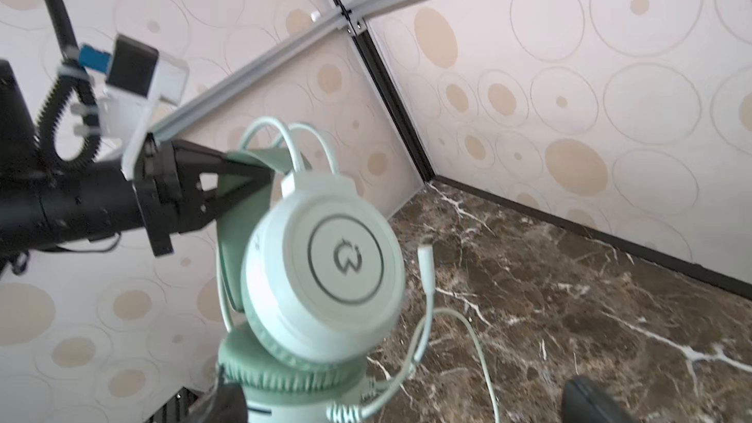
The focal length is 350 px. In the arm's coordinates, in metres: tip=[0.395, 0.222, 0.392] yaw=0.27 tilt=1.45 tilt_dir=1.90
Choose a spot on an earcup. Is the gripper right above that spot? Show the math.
Earcup: at (251, 368)
Spot straight below the gripper: below the picture
Offset right in the picture ≈ -0.121 m
Offset up in the picture ≈ 0.067 m
Picture right, in the arm's axes = (cos(yaw), sin(yaw)) = (cos(0.27), sin(0.27)) = (0.964, 0.267)
Picture up, in the arm's axes = (-sin(yaw), cos(yaw)) = (-0.267, 0.964)
Move = offset right × picture right + offset up × picture up = -0.121 × (0.964, 0.267) + 0.067 × (-0.267, 0.964) = (-0.135, 0.032) m
Goal = tip + move = (0.395, 0.222) + (-0.135, 0.032) = (0.260, 0.254) m
Length of the move = √((-0.135)² + 0.032²) = 0.139 m
Lined up (within 0.02 m)? 0.139 ≥ 0.02, so no
